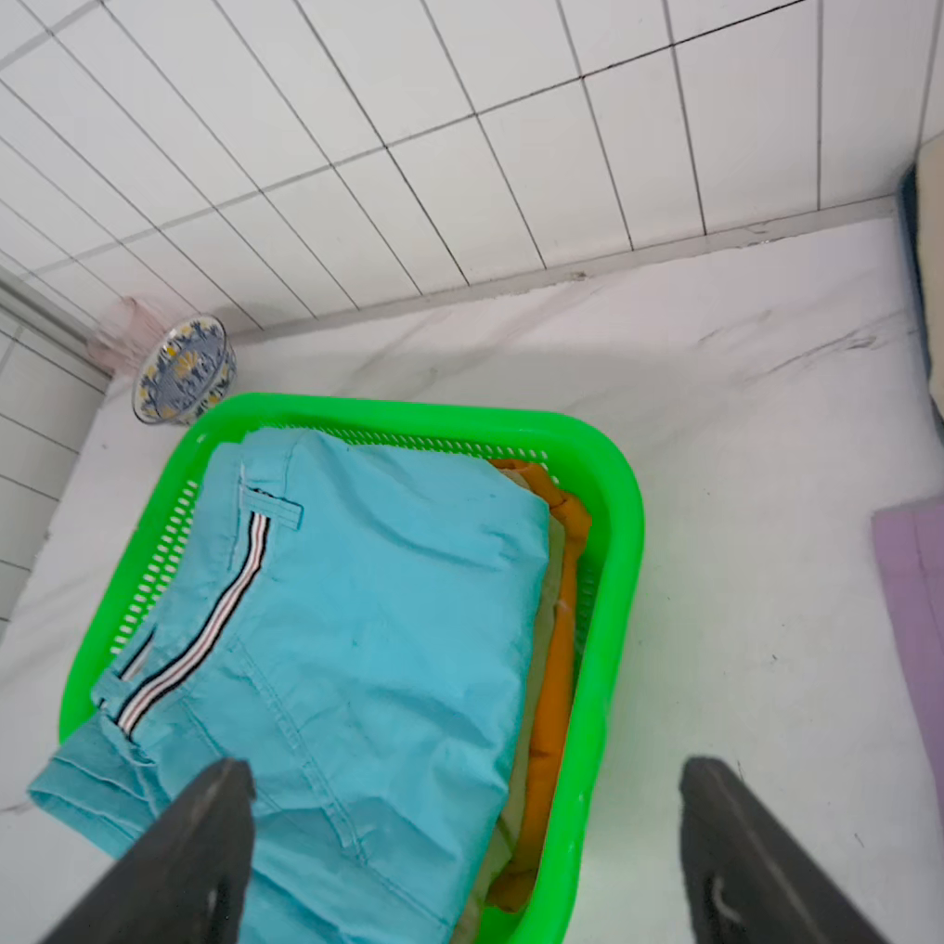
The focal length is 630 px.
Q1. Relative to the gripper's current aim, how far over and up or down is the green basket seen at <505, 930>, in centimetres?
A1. 1.3 to the right / 21.7 down

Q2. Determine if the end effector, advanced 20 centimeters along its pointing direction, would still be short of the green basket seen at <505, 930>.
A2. No.

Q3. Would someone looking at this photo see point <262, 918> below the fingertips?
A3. Yes.

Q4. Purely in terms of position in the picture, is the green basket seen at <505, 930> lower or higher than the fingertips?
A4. Lower.

